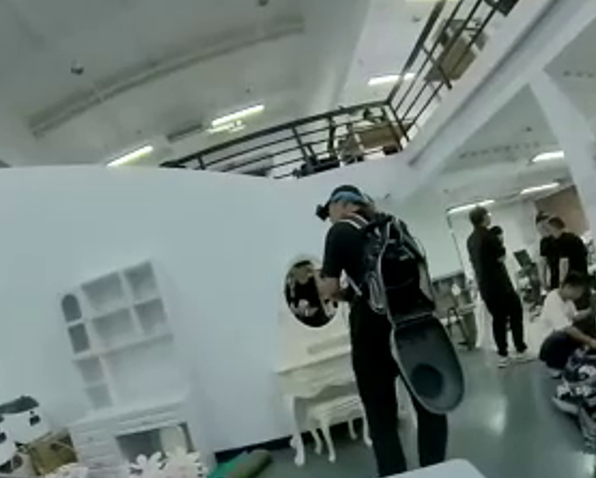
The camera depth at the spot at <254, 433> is 8.1 ft.
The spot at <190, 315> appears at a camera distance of 8.6 ft.
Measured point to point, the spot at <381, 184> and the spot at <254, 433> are 12.9 ft apart.
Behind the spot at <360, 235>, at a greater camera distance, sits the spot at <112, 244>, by 3.3 ft.
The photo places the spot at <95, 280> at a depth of 8.0 ft.
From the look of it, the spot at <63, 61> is 14.9 ft from the camera.
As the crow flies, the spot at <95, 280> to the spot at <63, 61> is 14.9 ft.
